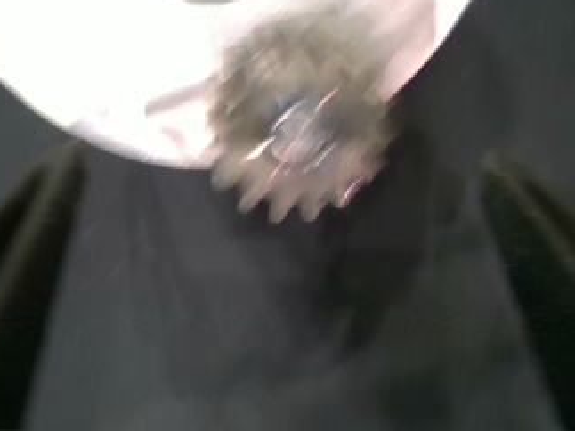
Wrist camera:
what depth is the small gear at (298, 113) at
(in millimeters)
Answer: Looks like 112 mm.
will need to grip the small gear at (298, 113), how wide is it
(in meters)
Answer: Probably around 0.035 m.
